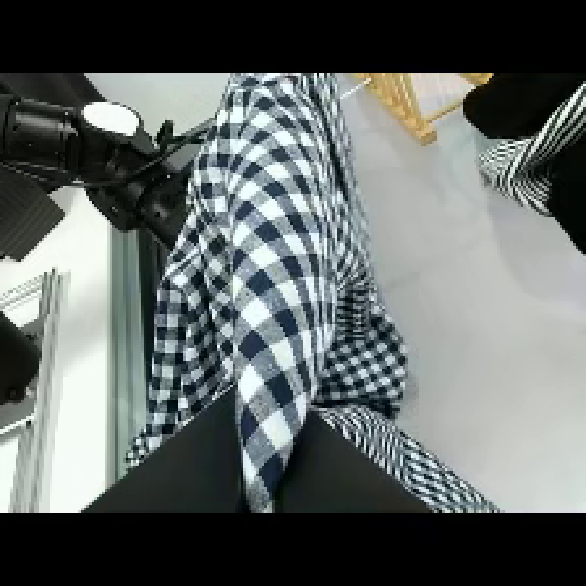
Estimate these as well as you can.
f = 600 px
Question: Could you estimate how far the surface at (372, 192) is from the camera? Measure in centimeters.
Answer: Roughly 76.1 cm

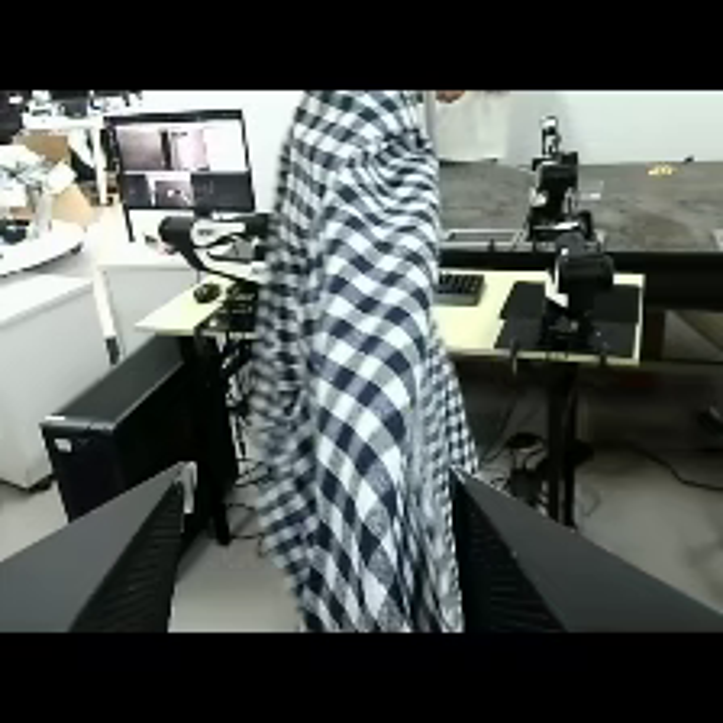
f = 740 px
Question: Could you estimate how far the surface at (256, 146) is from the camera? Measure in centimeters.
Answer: Roughly 383.4 cm

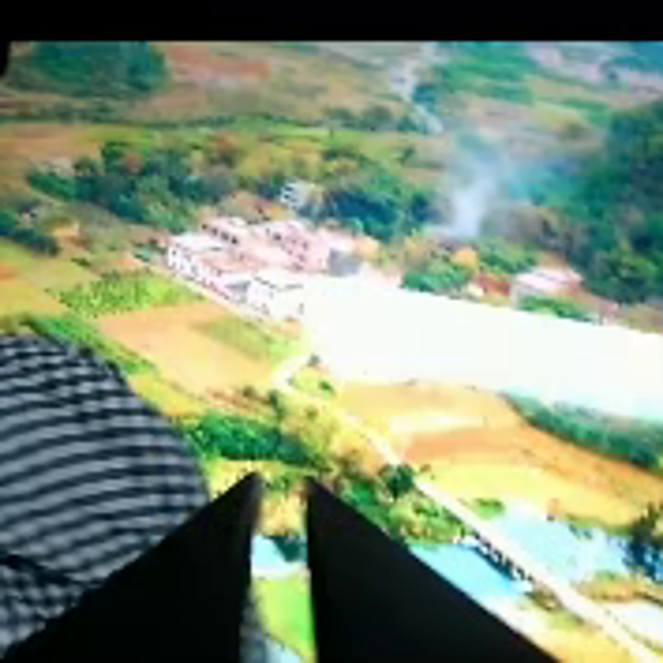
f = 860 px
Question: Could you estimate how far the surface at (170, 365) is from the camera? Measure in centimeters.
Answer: Roughly 49.9 cm

